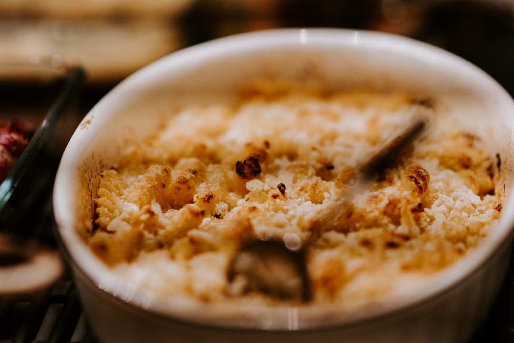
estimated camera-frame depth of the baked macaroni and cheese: 0.385m.
